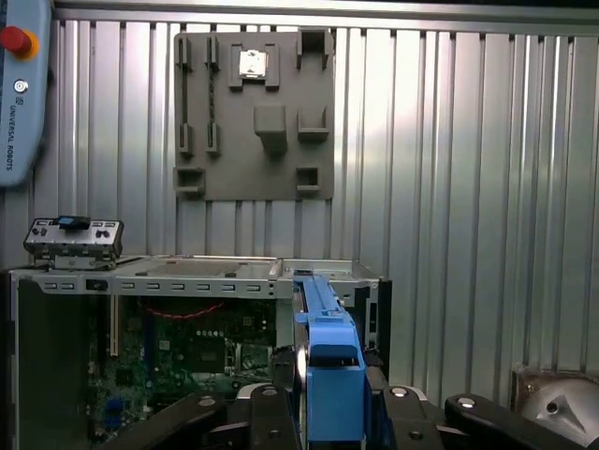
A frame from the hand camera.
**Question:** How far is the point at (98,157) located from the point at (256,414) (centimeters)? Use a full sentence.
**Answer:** distance from the point at (98,157) to the point at (256,414) is roughly 48.7 centimetres

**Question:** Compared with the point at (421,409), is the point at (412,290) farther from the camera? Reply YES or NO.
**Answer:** YES

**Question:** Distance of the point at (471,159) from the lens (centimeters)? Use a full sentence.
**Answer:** From the lens, the point at (471,159) is about 49.2 centimetres away.

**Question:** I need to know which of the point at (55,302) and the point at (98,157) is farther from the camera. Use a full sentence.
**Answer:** For the point at (55,302) versus the point at (98,157), the deeper object is the point at (98,157).

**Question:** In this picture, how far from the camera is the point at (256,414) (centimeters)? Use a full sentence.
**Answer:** The point at (256,414) appears at a camera distance of 9.6 centimetres.

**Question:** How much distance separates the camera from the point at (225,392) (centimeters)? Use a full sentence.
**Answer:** The point at (225,392) has a depth from the camera of 48.2 centimetres.

